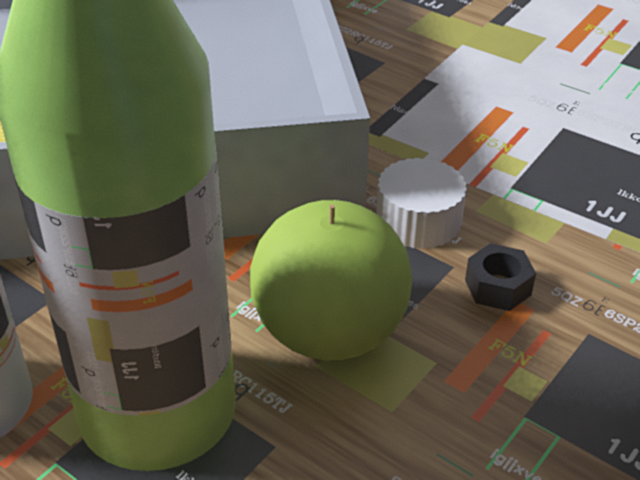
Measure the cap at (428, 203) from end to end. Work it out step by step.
Real span ~ 4.9 cm
Endpoints: (377, 199), (463, 206)
Span in the image = sqrt((463 - 377)**2 + (206 - 199)**2) = 86 px
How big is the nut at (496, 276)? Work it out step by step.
Real span ~ 3.6 cm
Endpoints: (466, 270), (533, 284)
Span in the image = sqrt((533 - 466)**2 + (284 - 270)**2) = 68 px
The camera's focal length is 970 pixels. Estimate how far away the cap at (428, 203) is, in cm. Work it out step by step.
Distance = focal length * real span / span in the image = 970 * 4.9 / 86 = 55.3 cm
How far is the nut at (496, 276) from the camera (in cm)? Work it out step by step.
Distance = focal length * real span / span in the image = 970 * 3.6 / 68 = 51.4 cm
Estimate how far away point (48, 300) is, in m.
0.39
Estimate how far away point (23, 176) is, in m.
0.34
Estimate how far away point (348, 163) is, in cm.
53.8
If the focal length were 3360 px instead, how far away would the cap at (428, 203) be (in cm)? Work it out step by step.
Distance = focal length * real span / span in the image = 3360 * 4.9 / 86 = 191.4 cm
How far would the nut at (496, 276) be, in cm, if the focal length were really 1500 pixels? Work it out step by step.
Distance = focal length * real span / span in the image = 1500 * 3.6 / 68 = 79.4 cm
